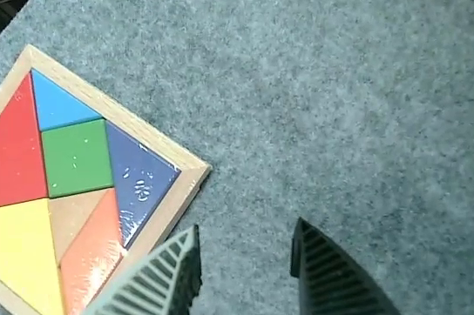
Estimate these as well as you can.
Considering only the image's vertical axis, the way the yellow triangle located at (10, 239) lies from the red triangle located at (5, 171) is down.
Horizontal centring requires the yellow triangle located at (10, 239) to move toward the right.
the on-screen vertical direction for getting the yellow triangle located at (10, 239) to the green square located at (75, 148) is up
